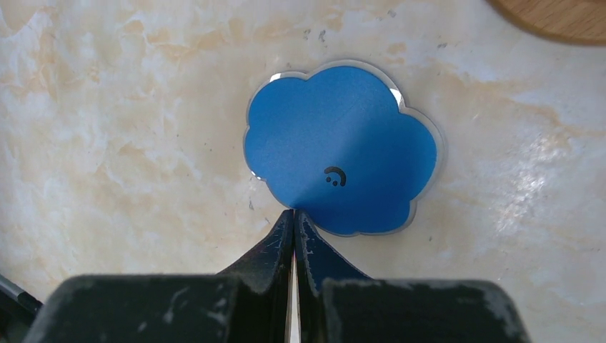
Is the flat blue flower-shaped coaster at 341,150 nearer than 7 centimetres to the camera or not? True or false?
false
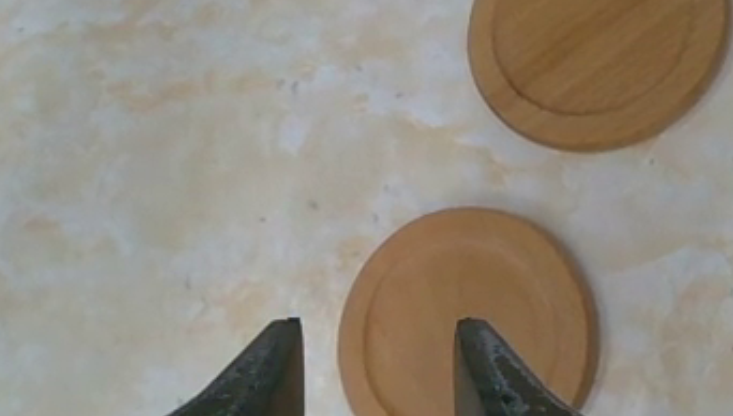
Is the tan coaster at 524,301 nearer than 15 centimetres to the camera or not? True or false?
false
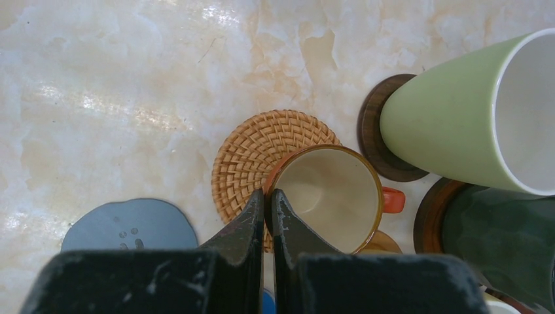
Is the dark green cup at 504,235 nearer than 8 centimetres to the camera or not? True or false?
false
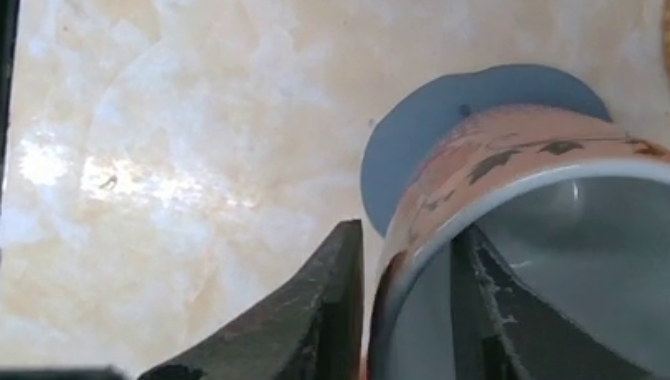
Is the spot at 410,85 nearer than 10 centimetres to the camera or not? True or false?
false
